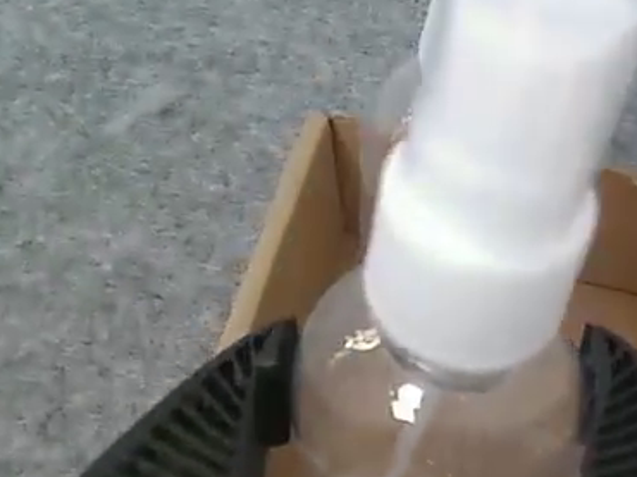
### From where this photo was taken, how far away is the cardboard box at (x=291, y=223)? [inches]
about 7.4 in

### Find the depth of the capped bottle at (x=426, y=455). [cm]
about 10.6 cm

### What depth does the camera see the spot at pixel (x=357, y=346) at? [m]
about 0.105 m

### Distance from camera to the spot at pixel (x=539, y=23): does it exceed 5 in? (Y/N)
N

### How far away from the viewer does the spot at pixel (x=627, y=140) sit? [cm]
about 26.5 cm

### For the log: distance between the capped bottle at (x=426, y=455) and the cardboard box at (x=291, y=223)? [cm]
about 9.1 cm

